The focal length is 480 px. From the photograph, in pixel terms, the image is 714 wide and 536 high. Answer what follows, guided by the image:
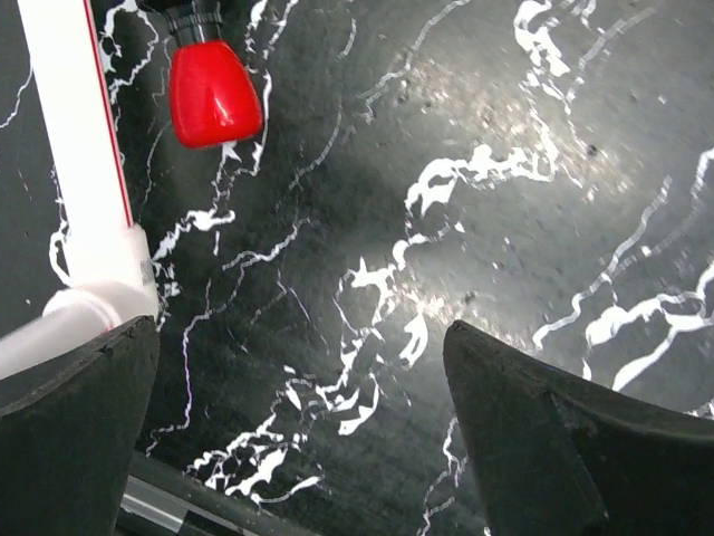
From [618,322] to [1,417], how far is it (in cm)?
24.5

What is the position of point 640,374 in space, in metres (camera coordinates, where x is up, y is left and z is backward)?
(-0.052, -0.136, -0.246)

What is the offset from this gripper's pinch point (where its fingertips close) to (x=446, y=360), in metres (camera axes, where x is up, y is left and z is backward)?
(-0.009, -0.045, -0.003)

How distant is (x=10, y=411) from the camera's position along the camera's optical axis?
0.236 ft

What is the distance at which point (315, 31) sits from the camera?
0.653ft

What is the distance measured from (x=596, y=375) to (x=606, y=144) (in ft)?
0.360

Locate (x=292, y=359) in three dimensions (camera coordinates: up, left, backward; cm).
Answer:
(-4.6, 3.3, -24.3)

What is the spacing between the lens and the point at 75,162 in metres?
0.177

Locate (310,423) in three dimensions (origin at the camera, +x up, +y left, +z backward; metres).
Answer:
(-0.083, 0.025, -0.255)

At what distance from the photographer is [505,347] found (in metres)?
0.120

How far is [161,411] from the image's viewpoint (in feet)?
0.829

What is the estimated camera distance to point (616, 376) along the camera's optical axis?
24.6 centimetres

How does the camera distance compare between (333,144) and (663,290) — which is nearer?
(333,144)

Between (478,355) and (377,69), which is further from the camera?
(377,69)

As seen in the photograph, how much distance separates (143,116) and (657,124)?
0.219 metres

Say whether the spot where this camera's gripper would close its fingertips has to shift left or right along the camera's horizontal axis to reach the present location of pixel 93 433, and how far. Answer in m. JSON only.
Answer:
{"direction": "left", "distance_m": 0.040}

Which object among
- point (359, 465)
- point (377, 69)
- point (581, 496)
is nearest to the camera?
point (581, 496)

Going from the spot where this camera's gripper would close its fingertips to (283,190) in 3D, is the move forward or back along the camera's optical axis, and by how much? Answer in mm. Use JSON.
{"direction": "forward", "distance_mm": 70}

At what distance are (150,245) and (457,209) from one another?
146 millimetres

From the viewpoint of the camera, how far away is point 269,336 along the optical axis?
9.43 inches

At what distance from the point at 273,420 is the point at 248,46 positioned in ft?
0.601

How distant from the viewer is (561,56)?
0.203m

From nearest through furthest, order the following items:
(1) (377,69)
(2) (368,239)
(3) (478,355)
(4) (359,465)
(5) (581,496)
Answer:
(5) (581,496) < (3) (478,355) < (1) (377,69) < (2) (368,239) < (4) (359,465)

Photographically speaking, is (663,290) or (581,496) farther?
(663,290)

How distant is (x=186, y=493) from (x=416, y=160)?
224 mm

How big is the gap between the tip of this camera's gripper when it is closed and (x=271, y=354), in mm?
101

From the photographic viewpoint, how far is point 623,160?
216 millimetres
